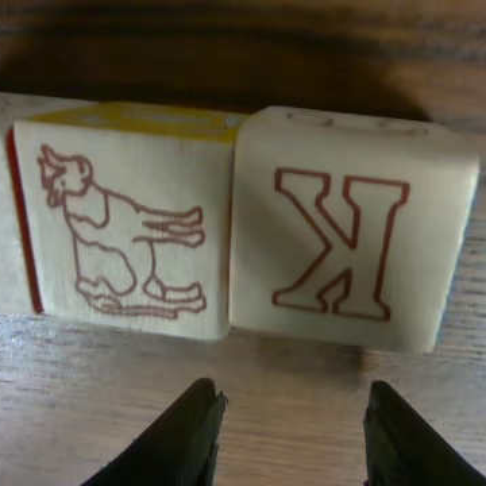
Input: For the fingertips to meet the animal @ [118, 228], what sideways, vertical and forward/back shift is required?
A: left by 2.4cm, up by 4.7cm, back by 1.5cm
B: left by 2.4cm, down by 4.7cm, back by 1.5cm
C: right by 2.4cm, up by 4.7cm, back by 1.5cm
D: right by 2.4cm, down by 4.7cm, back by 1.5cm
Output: A
